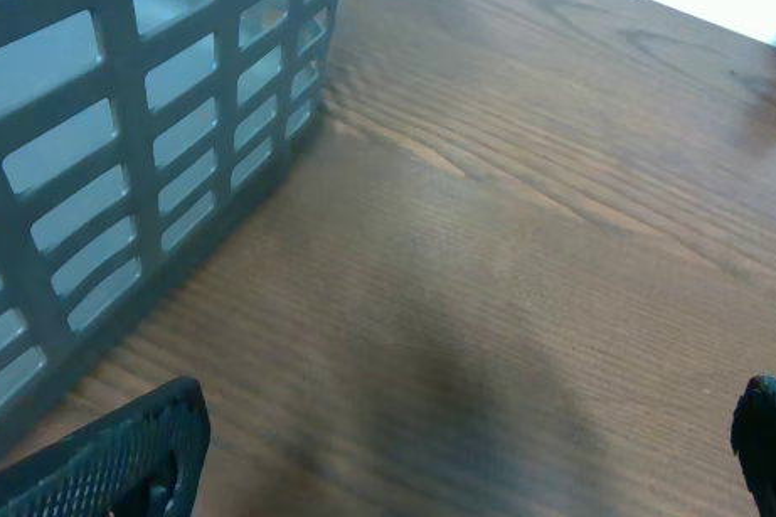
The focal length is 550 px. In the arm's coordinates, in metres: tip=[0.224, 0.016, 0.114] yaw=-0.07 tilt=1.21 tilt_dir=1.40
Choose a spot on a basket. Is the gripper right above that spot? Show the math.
Basket: at (130, 26)
Spot straight below the gripper: below the image
Error right in the image ≈ -0.080 m
Error up in the image ≈ 0.071 m
Image right, in the arm's axes = (cos(yaw), sin(yaw)) = (cos(-0.07), sin(-0.07)) = (0.998, -0.070)
Image up, in the arm's axes = (-sin(yaw), cos(yaw)) = (0.070, 0.998)
Move = error right · image right + error up · image up = -0.080 · (0.998, -0.070) + 0.071 · (0.070, 0.998) = (-0.075, 0.076) m
Target = tip + move = (0.224, 0.016) + (-0.075, 0.076) = (0.149, 0.092) m
Length of the move = √((-0.075)² + 0.076²) = 0.107 m
Lined up (within 0.02 m)? 0.107 ≥ 0.02, so no
